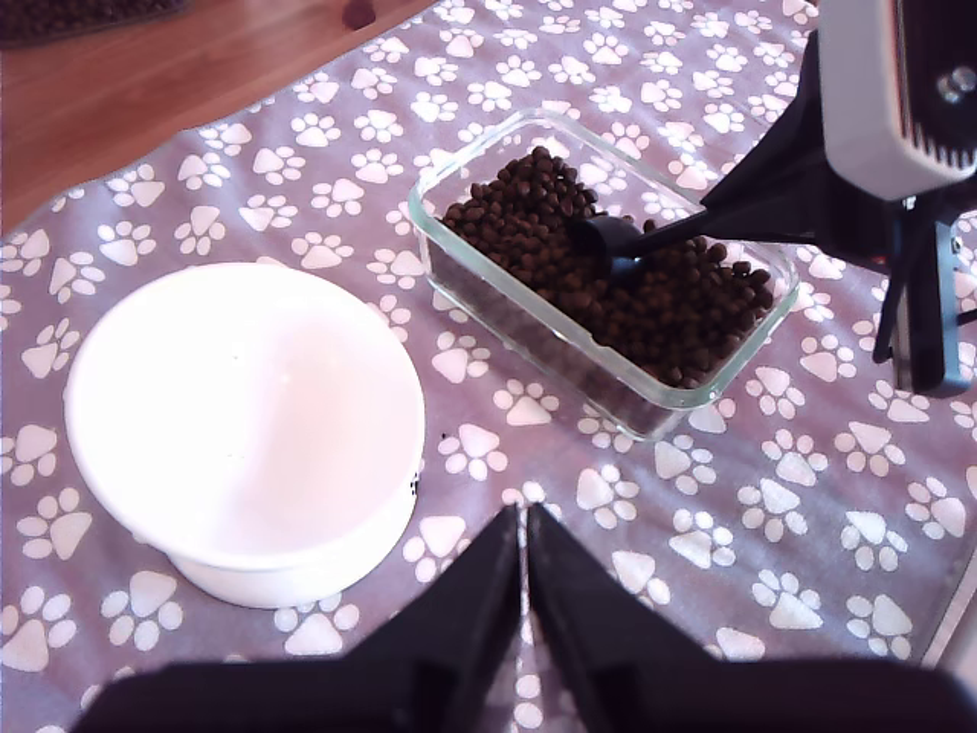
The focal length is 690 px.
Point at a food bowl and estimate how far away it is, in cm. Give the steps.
Position in the image: (246, 403)
Opposite edges: (113, 308), (397, 539)
Size in pixels = sqrt((397 - 113)^2 + (539 - 308)^2) = 366 px
Actual size ≈ 15.0 cm
Distance = focal length * actual size / size in pixels = 690 * 15.0 / 366 = 28.3 cm
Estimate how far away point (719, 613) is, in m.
0.313
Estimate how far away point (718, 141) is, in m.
0.494
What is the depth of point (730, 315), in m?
0.348
